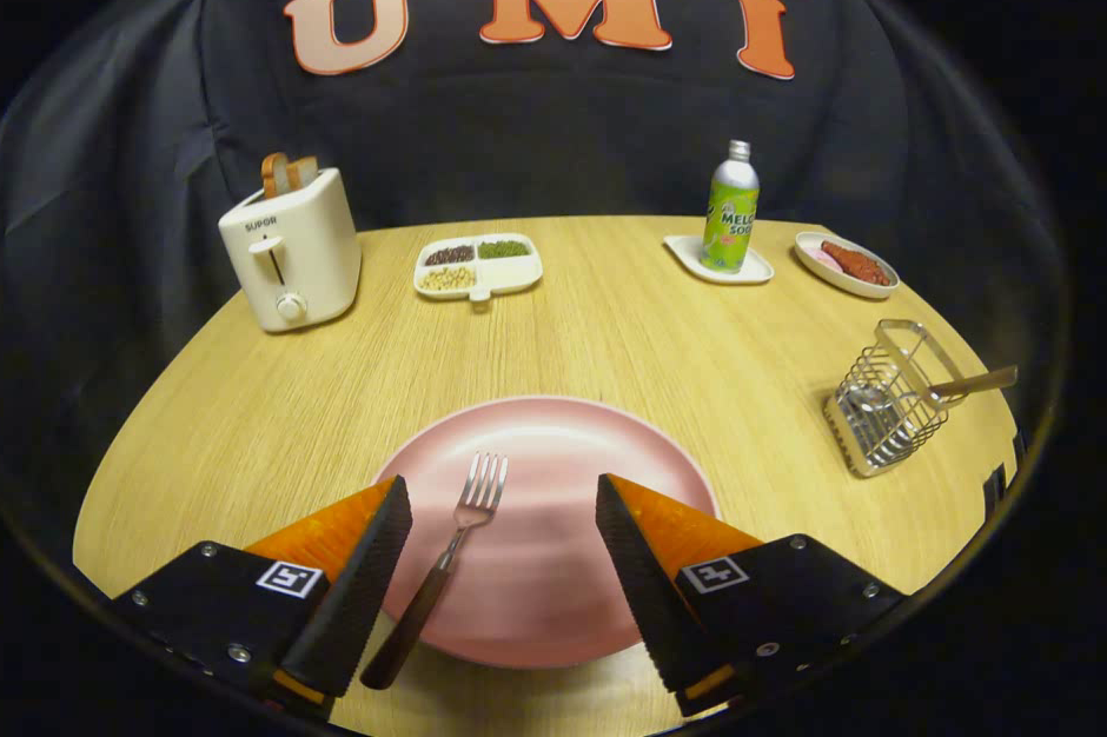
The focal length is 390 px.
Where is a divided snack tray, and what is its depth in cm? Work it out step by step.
Position in the image: (478, 266)
Opposite edges: (414, 276), (541, 261)
Size in pixels = √((541 - 414)² + (276 - 261)²) = 128 px
Physical size ≈ 16.6 cm
Distance = focal length × physical size / size in pixels = 390 × 16.6 / 128 = 50.6 cm
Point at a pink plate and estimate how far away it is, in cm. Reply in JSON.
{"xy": [564, 443], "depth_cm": 25.3}
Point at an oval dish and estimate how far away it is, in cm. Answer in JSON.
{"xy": [819, 257], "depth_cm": 43.8}
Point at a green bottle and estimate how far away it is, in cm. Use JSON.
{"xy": [731, 210], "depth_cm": 39.9}
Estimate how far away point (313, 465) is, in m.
0.25
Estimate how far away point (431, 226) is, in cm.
71.2
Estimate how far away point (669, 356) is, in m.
0.33
